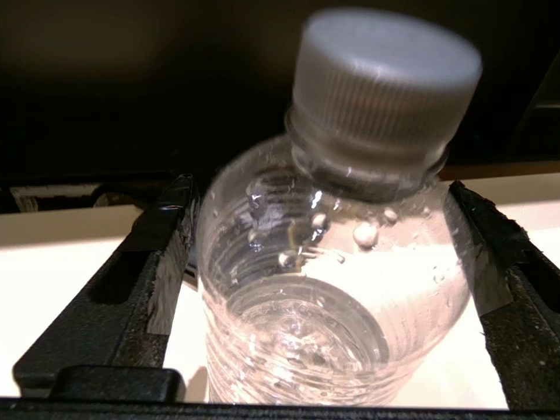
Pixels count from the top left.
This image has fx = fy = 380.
Operator: Using depth, how far is the point at column 61, row 103 from the point at column 24, row 71? A rough figure will do.
Robot: ~37 mm
Operator: The point at column 10, row 81 — depth? A rough figure will do.
Robot: ~339 mm
Operator: Could you work out the distance between the point at column 155, row 85 and the point at column 213, row 81? A rough figure will do.
Robot: ~57 mm
Operator: What is the distance between the camera and the point at column 24, row 71? A rough figure will do.
Robot: ~339 mm
Operator: Guess how far the point at column 526, row 49 is from the lens. A rough figure will do.
Robot: ~414 mm
Operator: What's the distance from my viewpoint to the point at column 61, row 103? A rough figure will do.
Robot: ~355 mm
Operator: Please report the distance between the lens and the point at column 155, row 85. A rough figure will do.
Robot: ~369 mm
Operator: I'd like the distance from the camera to the point at column 213, row 81. A rough figure will do.
Robot: ~374 mm
